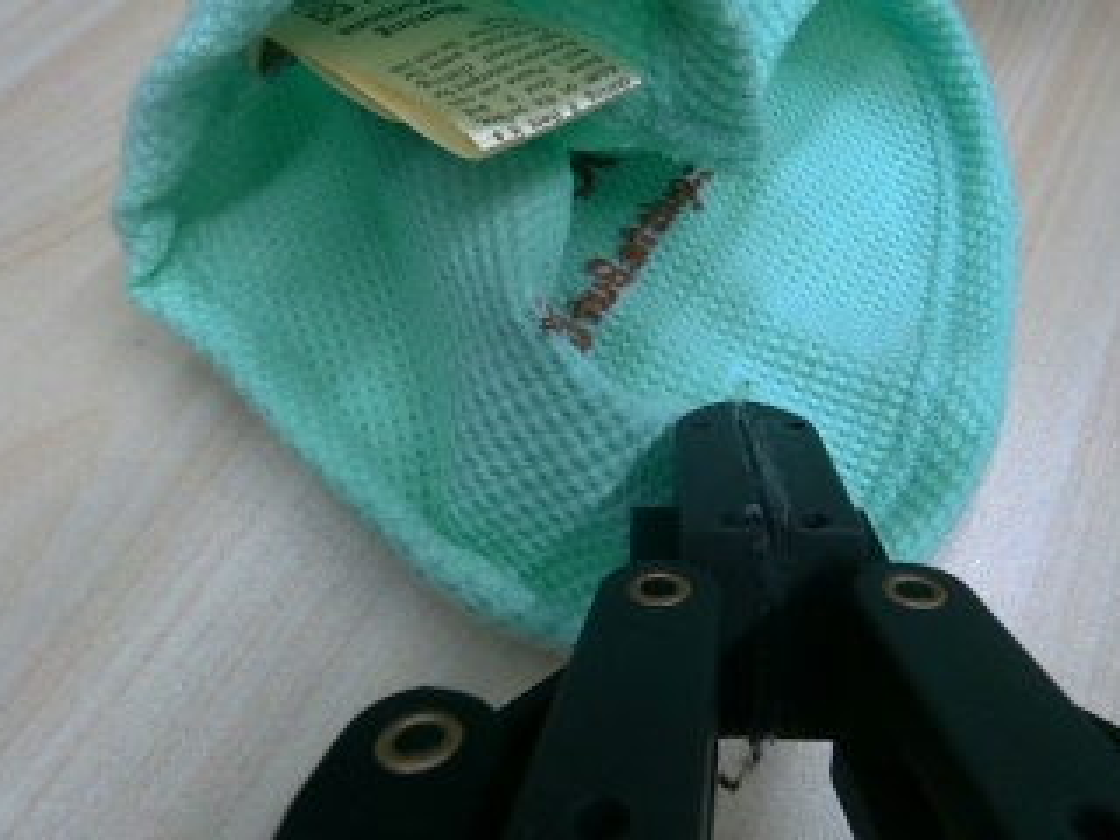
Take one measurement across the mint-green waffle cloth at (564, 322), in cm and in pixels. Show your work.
Actual size ≈ 12.9 cm
Edges: (166, 322), (1009, 322)
Size in pixels = 1009 - 166 = 843 px
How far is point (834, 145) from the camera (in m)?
0.133
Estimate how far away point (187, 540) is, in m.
0.103
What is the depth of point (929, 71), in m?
0.149
